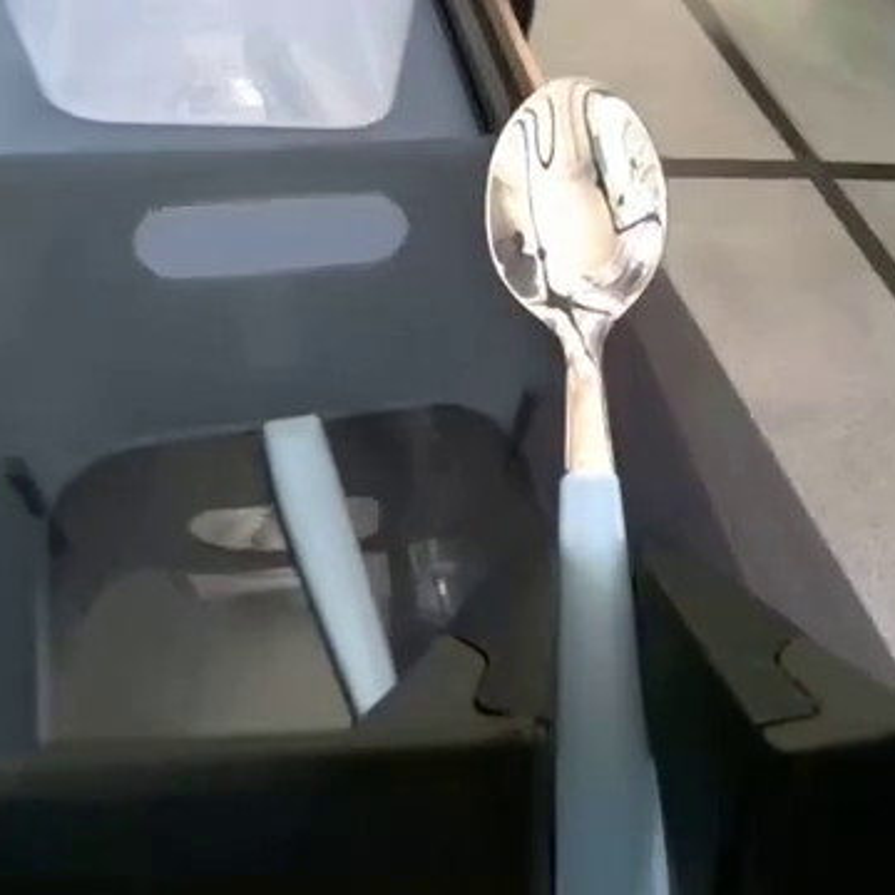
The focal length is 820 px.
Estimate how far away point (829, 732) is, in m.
0.059
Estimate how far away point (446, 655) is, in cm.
7.3
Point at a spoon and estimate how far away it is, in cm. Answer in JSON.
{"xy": [573, 170], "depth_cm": 12.6}
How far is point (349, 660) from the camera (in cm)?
17.5
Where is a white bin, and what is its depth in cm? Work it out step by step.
Pixel: (224, 63)
Endpoints: (33, 64), (399, 64)
Span in pixels = 399 − 33 = 366 px
Actual span ≈ 12.2 cm
Distance = focal length × actual span ÷ span in pixels = 820 × 12.2 ÷ 366 = 27.3 cm
